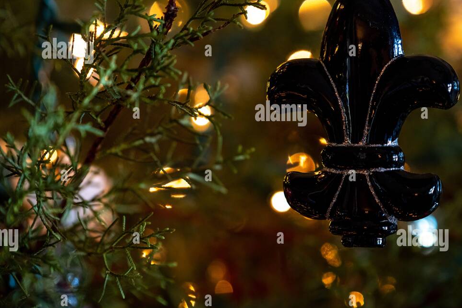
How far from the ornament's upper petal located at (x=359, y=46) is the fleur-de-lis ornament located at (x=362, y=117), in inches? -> 1.1 in
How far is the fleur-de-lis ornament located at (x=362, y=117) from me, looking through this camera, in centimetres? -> 28.1 cm
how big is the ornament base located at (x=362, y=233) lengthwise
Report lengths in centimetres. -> 2.6 cm
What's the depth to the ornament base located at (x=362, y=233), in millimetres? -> 279 mm
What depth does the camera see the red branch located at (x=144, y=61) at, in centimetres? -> 27.1 cm
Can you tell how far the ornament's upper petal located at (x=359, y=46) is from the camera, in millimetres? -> 278 mm
